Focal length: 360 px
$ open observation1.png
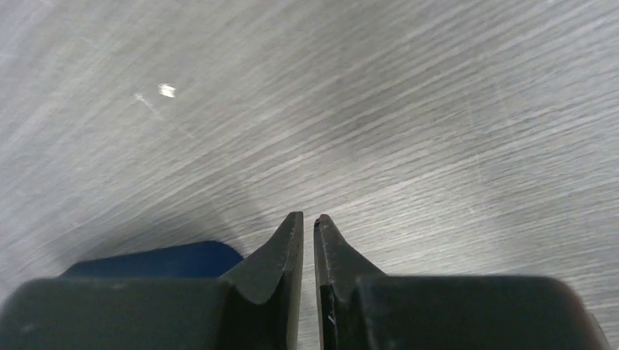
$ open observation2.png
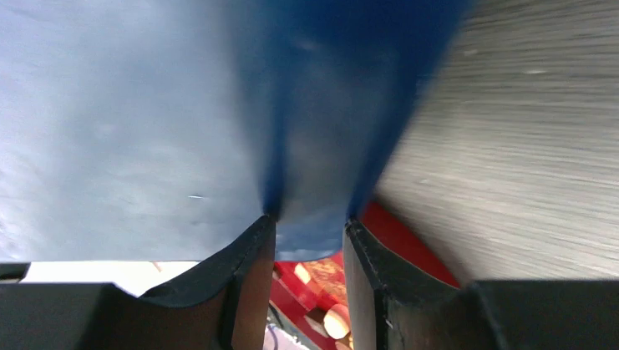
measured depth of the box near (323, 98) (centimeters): 11
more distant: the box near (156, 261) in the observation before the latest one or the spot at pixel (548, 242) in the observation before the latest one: box near (156, 261) in the observation before the latest one
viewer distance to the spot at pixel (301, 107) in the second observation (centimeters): 11
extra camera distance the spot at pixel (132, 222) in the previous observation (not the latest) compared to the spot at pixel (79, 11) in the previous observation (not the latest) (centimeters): 6
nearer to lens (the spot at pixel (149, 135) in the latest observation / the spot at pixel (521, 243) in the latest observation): spot at pixel (149, 135) in the latest observation
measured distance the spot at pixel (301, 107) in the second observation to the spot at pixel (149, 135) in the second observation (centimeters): 5
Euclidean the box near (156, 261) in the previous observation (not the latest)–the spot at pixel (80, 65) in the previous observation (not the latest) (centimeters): 13
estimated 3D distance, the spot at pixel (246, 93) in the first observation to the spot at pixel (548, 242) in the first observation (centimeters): 16
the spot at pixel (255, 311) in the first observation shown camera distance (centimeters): 5
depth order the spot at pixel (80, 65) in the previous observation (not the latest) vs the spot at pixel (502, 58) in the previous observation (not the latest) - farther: spot at pixel (80, 65) in the previous observation (not the latest)
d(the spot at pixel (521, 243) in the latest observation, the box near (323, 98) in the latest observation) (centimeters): 12
